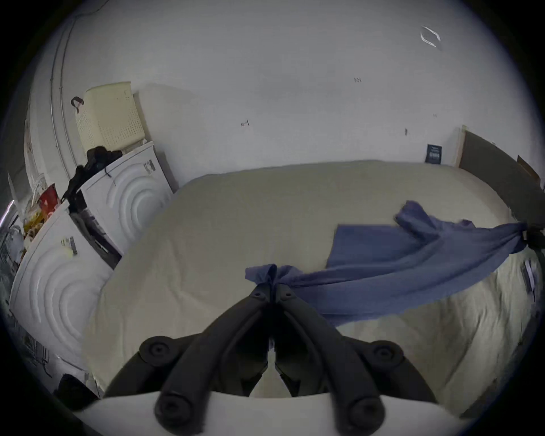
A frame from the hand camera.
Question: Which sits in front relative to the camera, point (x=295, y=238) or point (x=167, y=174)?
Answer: point (x=295, y=238)

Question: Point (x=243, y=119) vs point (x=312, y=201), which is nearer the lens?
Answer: point (x=312, y=201)

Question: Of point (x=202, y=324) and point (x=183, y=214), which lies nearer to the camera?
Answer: point (x=202, y=324)

